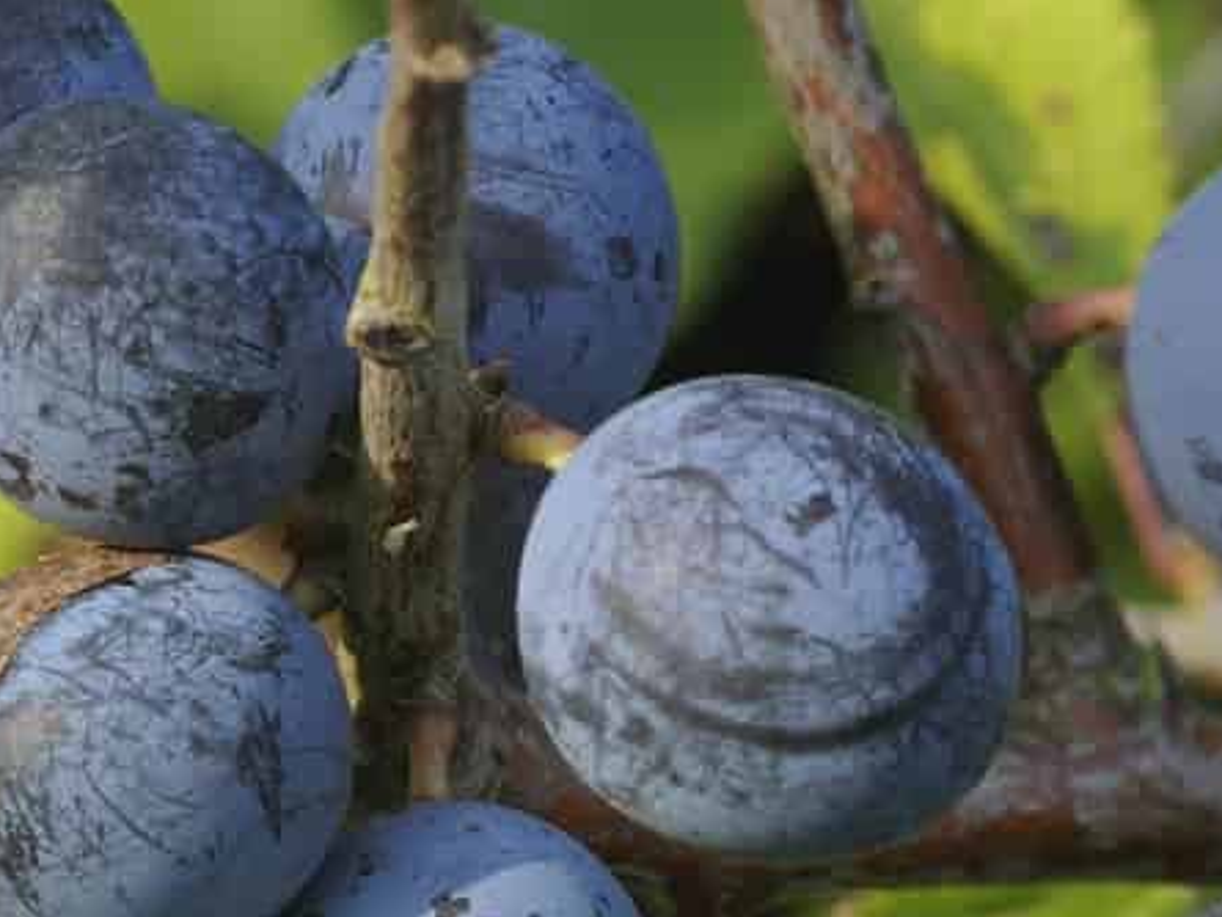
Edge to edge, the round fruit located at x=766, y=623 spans 1.3 cm.
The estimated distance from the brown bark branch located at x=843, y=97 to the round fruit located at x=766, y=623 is 2.9 cm.
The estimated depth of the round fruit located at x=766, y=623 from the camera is 13.4 cm.
